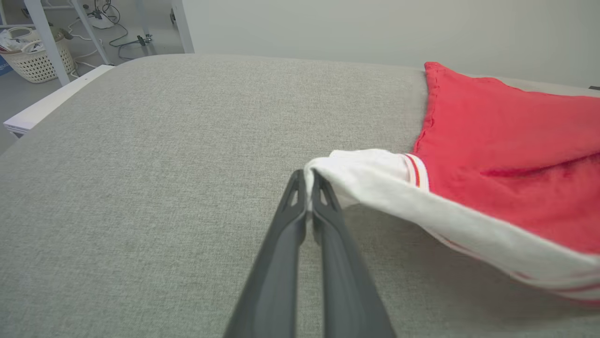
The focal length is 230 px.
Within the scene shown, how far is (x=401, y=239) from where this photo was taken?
16.8 cm

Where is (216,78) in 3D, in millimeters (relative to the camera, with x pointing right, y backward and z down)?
(-114, -311, -113)

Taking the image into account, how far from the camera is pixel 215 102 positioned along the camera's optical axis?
268mm

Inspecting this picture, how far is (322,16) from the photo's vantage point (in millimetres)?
542

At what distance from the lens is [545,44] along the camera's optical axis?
54.0 centimetres

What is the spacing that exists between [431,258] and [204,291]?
15.6 cm

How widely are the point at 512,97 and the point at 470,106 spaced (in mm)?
71

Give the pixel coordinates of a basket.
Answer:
(32, 65)

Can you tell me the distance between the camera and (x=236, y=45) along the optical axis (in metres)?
0.610

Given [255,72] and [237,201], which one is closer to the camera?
[237,201]

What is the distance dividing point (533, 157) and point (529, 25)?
0.540m

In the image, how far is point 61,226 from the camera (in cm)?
16.1

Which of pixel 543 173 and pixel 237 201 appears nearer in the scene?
pixel 237 201

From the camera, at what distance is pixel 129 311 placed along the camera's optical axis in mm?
132

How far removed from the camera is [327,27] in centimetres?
55.9

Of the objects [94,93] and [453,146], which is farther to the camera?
[94,93]

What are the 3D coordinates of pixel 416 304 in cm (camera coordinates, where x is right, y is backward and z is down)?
(7.4, -14.3, 9.1)

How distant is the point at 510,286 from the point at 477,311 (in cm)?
3.4
